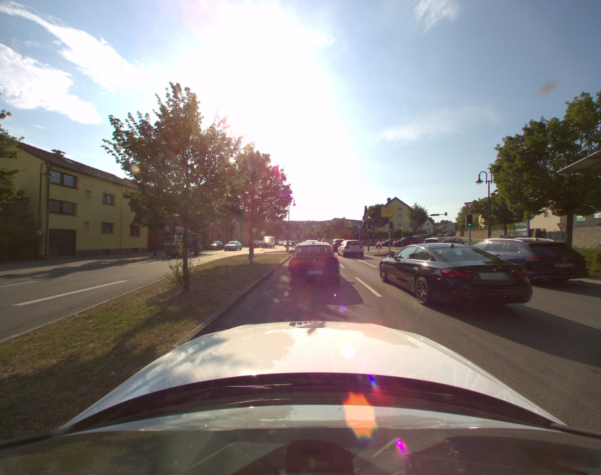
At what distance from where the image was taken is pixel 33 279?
9334 mm

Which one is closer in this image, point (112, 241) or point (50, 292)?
point (50, 292)

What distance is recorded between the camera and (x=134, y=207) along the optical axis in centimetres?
2091

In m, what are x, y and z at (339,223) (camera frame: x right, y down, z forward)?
(9.29, -3.42, 59.84)

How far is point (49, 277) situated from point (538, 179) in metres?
24.8

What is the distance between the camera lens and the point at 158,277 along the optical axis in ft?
30.6

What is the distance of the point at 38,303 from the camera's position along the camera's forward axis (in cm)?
557

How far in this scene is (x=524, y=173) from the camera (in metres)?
11.3

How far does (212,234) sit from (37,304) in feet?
137

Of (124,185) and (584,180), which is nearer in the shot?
(584,180)

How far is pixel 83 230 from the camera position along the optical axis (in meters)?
19.3

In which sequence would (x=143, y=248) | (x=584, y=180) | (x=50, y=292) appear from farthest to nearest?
(x=143, y=248)
(x=584, y=180)
(x=50, y=292)

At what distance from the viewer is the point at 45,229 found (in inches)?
649

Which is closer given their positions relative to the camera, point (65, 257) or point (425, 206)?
point (65, 257)

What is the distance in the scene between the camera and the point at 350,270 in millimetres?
10876

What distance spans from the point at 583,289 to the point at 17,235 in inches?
1119

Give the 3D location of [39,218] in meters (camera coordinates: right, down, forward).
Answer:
(-19.39, -1.29, 16.42)

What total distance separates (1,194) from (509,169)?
25751 millimetres

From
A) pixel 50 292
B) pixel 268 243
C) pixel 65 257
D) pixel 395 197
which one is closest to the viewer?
pixel 50 292

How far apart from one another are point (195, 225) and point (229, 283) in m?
27.2

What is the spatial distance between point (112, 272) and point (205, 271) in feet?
16.8

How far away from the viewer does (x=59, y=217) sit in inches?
685

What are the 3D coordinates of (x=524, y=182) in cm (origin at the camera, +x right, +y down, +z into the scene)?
(1115, -267, 1141)
